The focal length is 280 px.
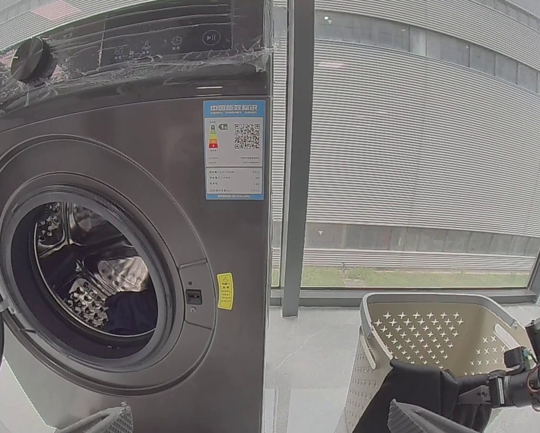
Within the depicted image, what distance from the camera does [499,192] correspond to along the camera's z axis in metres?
1.145

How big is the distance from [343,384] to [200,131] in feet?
2.628

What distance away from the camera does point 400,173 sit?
1.114m

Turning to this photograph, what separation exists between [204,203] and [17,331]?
49.0 centimetres

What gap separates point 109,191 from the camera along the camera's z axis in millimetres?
327

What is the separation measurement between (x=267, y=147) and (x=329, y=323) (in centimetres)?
92.6

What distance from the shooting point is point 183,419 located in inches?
16.68

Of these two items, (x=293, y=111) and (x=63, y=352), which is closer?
(x=63, y=352)

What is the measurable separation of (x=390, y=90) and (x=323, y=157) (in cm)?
38.2

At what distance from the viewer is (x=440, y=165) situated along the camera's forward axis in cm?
110.8

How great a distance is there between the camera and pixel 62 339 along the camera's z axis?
1.315 feet

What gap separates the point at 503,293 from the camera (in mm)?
1234

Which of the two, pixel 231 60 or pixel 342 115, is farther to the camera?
pixel 342 115

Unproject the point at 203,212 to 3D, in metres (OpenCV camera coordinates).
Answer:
(-0.078, -0.006, 0.324)

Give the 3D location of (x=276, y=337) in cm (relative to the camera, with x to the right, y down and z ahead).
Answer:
(2.5, 44.0, 95.8)

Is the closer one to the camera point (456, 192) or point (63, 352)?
point (63, 352)

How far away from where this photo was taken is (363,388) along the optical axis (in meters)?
0.507
